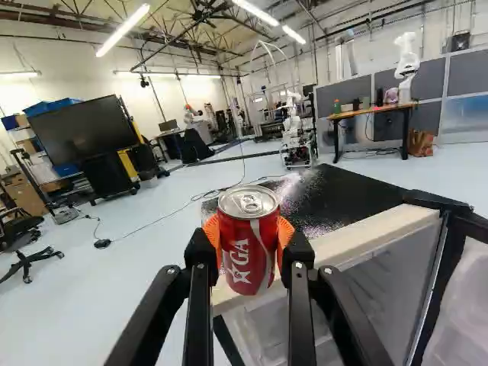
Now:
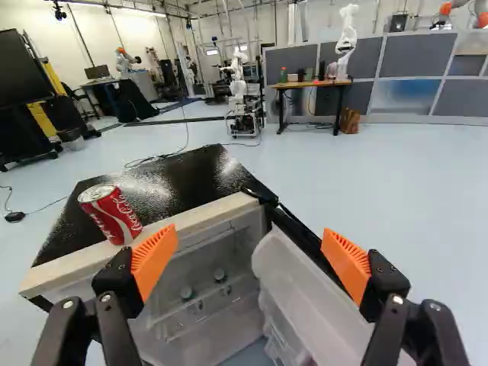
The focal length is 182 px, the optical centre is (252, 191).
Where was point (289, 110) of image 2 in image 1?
[343, 139]
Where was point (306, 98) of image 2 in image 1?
[363, 125]
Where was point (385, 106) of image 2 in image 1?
[459, 125]
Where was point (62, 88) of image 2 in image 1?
[142, 139]
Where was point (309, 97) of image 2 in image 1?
[367, 124]
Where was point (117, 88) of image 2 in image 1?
[182, 136]
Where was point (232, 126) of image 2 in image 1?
[286, 158]
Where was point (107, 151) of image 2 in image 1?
[175, 187]
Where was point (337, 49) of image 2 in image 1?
[398, 74]
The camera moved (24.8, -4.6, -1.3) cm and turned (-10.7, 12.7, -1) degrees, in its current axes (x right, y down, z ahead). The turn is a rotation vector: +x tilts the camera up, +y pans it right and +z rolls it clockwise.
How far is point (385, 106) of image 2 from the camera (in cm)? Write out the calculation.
In image 1: (459, 125)
Lens distortion: too large to triangulate
Depth ≈ 282.6 cm
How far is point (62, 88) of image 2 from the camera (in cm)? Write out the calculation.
In image 1: (142, 139)
Lens distortion: too large to triangulate
Depth ≈ 429.0 cm
